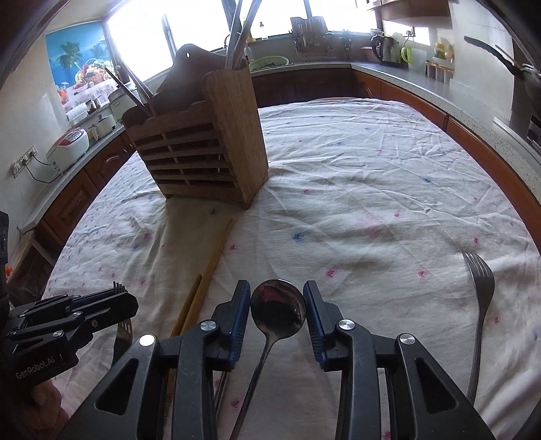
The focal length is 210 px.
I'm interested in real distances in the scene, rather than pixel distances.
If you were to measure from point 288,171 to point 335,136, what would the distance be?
0.115 meters

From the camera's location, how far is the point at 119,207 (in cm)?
28.5

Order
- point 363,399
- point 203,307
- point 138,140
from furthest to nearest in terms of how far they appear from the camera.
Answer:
1. point 138,140
2. point 203,307
3. point 363,399

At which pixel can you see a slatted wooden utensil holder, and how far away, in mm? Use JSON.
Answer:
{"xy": [203, 146], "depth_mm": 170}

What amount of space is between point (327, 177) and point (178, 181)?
0.177 metres

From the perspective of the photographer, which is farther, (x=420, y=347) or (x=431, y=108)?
(x=431, y=108)

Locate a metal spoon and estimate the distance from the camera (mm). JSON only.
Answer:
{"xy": [278, 310], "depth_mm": 97}

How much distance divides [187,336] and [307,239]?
0.127 m

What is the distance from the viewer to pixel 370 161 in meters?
0.233

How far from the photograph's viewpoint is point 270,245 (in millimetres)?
177

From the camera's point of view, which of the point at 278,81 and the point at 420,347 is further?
the point at 278,81

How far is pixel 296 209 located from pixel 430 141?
278mm

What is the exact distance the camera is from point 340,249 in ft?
0.529

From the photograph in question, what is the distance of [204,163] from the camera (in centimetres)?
18.8

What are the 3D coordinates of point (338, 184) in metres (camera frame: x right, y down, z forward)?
(0.069, -0.051, 0.213)

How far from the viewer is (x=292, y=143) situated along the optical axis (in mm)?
294

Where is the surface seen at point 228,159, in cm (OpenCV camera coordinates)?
(-4.2, -6.4, 17.4)

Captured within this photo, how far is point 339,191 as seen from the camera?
20.6 cm

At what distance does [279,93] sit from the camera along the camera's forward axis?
1092 mm
